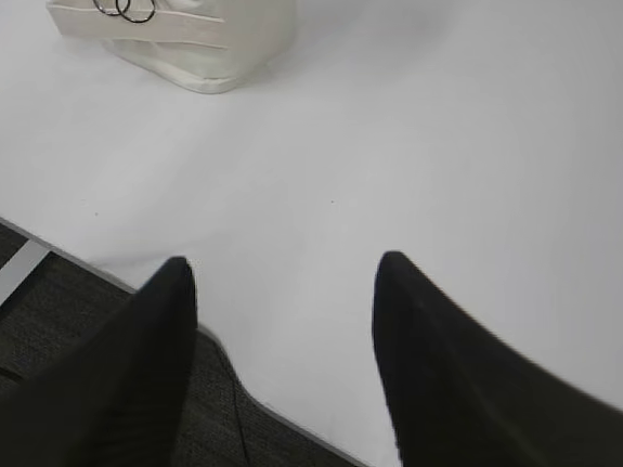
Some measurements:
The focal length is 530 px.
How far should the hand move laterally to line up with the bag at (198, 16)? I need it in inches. left by 2.4
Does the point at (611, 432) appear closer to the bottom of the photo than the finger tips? yes
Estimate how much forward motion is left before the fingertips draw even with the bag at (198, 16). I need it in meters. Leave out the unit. 0.329
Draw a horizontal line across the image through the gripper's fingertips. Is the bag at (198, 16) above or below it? above
